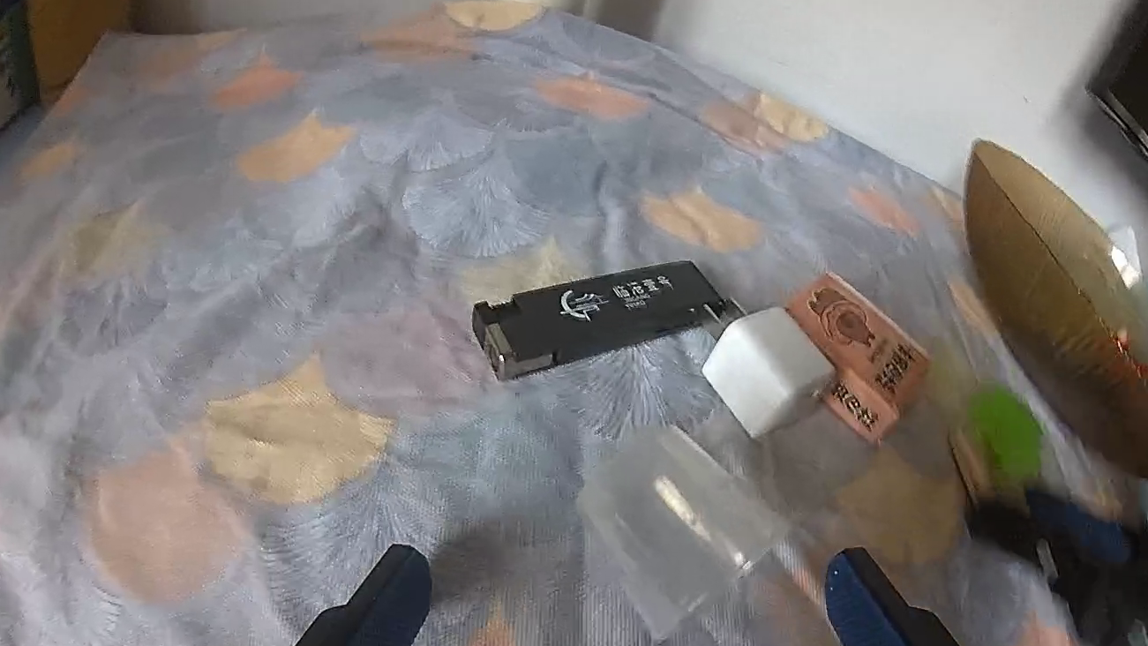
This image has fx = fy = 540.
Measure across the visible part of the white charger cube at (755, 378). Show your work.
Real size ≈ 3.3 cm
Edge pixels: (726, 404), (807, 335)
Size in the image = √((807 - 726)² + (404 - 335)²) = 106 px
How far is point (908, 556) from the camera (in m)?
0.153
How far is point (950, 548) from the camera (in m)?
0.159
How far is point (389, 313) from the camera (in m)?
0.153
